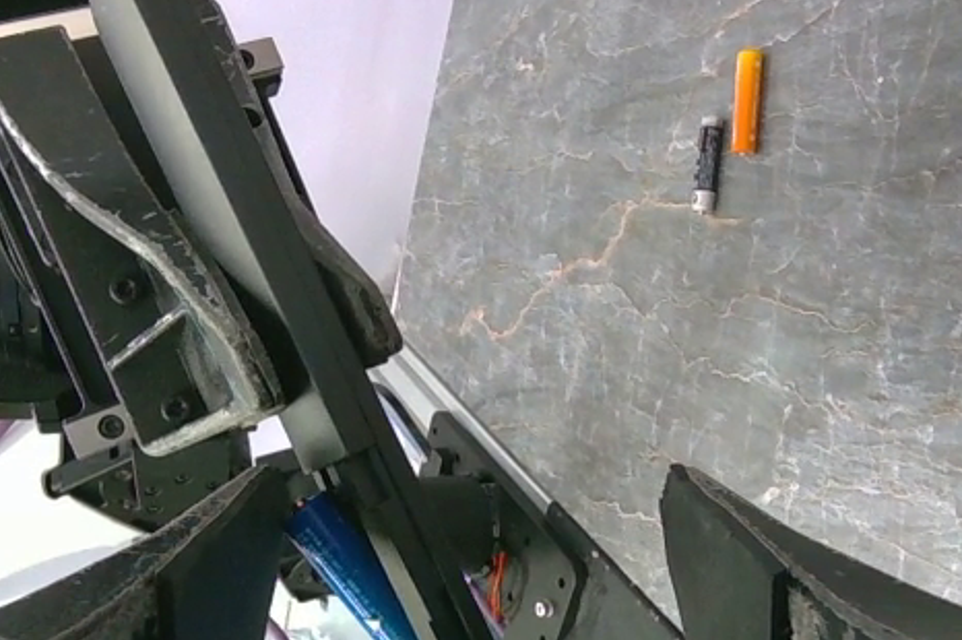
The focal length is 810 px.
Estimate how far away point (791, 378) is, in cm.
32.7
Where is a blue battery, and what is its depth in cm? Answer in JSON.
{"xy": [337, 550], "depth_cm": 14.6}
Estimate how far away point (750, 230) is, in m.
0.348
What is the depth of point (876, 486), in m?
0.293
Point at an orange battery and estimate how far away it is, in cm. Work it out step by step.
Pixel: (750, 58)
Opposite edges: (743, 154), (750, 49)
Span in pixels = √((750 − 743)² + (154 − 49)²) = 105 px
Real span ≈ 4.4 cm
Distance = focal length × real span / span in pixels = 810 × 4.4 / 105 = 33.9 cm
